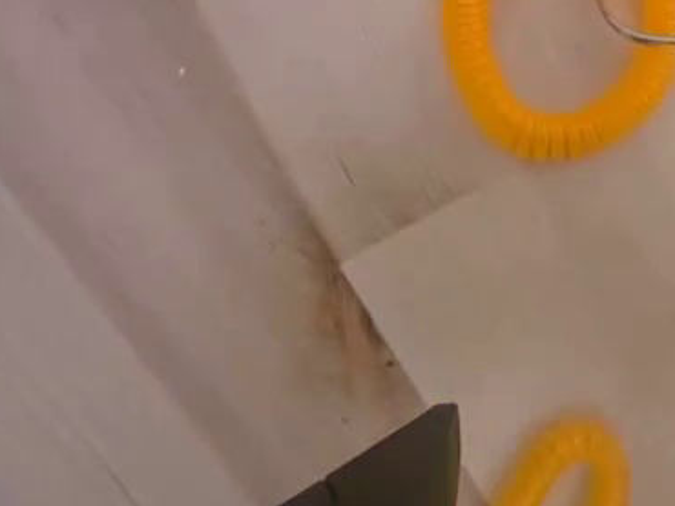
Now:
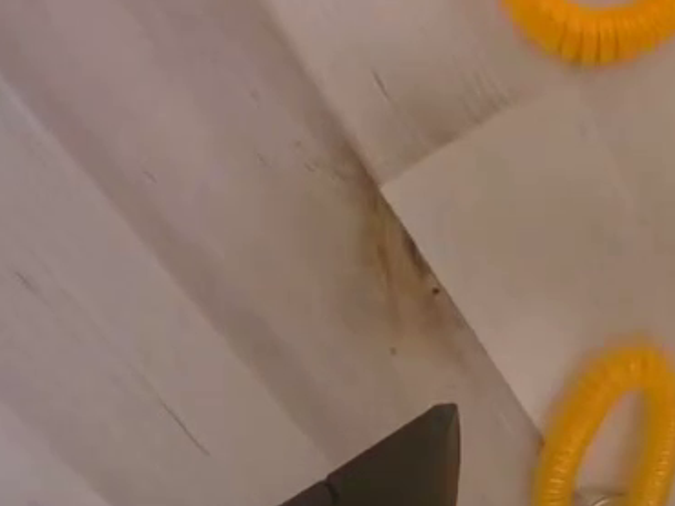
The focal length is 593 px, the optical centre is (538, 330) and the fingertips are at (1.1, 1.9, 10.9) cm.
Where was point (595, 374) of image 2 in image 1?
[541, 447]
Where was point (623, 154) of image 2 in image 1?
[571, 242]
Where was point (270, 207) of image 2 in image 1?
[231, 280]
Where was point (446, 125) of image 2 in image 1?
[405, 209]
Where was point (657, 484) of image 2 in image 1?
out of view
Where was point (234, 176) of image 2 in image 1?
[198, 249]
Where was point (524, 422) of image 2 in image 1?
[472, 494]
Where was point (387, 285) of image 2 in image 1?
[342, 357]
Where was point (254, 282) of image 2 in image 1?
[210, 351]
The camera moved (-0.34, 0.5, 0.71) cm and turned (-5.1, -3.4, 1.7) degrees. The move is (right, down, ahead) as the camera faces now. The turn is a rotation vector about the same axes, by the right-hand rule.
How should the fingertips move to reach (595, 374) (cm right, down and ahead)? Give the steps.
In image 1: (541, 447)
Lens distortion: small
Without the rotation = (541, 447) rotated by (5.1, 3.4, -1.7) degrees = (579, 392)
Shift in y = 392 − 374 = 18 px
Pixels from centre = 392 − 330 = 62 px
Depth = (focal length × move down − pixels from centre × move ahead) / shift = (593 × 0.5 − 62 × 0.71) / 18 = (296.5 − 44.02) / 18 = 252.48 / 18 = 14.0 cm
Right of the camera = (x − centre x) × depth / focal length = (595 − 538) × 14.0 / 593 = 1.3 cm
Down from the camera = (y − centre y) × depth / focal length = (374 − 330) × 14.0 / 593 = 1.0 cm
From the fingertips = (right, down, depth) − fingertips = (1.3, 1.0, 14.0) − (1.1, 1.9, 10.9) = (0.2, -0.9, 3.1) cm
If I closed now, would that point be between the fingertips? no
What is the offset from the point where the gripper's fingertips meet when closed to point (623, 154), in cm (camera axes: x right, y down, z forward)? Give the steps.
In image 1: (571, 242)
Lens distortion: small
Without the rotation = (571, 242) rotated by (5.1, 3.4, -1.7) degrees = (604, 185)
Shift in y = 185 − 154 = 31 px
Pixels from centre = 185 − 330 = -145 px
Depth = (focal length × move down − pixels from centre × move ahead) / shift = (593 × 0.5 − (-145) × 0.71) / 31 = (296.5 − (-102.95)) / 31 = 399.45 / 31 = 12.9 cm
Right of the camera = (x − centre x) × depth / focal length = (623 − 538) × 12.9 / 593 = 1.8 cm
Down from the camera = (y − centre y) × depth / focal length = (154 − 330) × 12.9 / 593 = -3.8 cm
From the fingertips = (right, down, depth) − fingertips = (1.8, -3.8, 12.9) − (1.1, 1.9, 10.9) = (0.7, -5.7, 2.0) cm
If I closed now, would that point be between the fingertips? no
